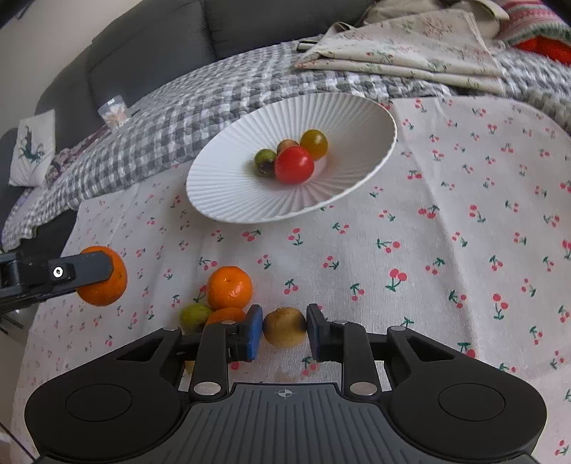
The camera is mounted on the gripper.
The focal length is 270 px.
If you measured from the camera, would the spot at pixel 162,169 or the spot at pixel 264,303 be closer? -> the spot at pixel 264,303
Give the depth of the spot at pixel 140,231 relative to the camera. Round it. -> approximately 0.31 metres
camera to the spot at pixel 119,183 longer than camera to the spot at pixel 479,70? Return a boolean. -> true
